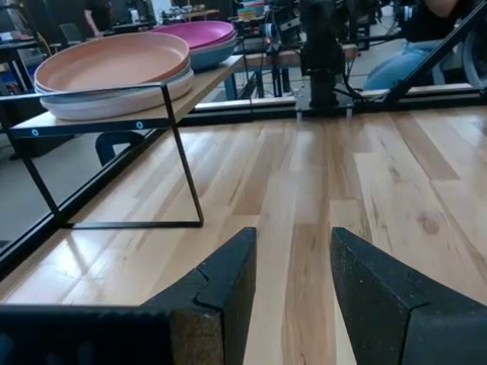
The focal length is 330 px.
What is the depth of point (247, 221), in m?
0.414
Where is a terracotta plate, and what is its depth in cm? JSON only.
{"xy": [134, 59], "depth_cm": 44.4}
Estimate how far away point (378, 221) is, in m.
0.381
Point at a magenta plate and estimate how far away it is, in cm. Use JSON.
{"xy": [201, 33], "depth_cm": 60.8}
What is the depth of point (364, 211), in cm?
40.3
